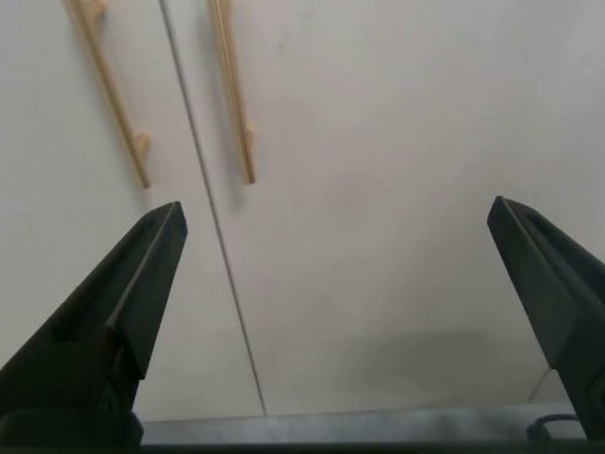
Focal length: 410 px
Input: Where along the depth axis is the point at (589, 35), counting from the camera, in inches? Round it. Reply in plain English.
Output: 10 inches from the camera.
Input: I want to know how far the point at (397, 140) is from the camera. In inches, please. Round it. Reply in plain English.
Output: 12 inches or so.
Input: Relative to the camera, is the point at (450, 184) farther off than the point at (348, 48)? (Y/N)
Output: Y.
Input: I want the one farther from the camera, the point at (380, 254) or the point at (560, 104). Reply in plain English.
Output: The point at (380, 254), by depth.
Input: How far apart are the point at (380, 254) and the point at (397, 140) in real space, point to point, in inches? Round it. Reply in plain English.
Output: I get 5 inches.
Input: Tell me how far into the scene the point at (69, 254) sits, measured from the camera. In inches, please. Round it. Reply in plain English.
Output: Depth: 14 inches.
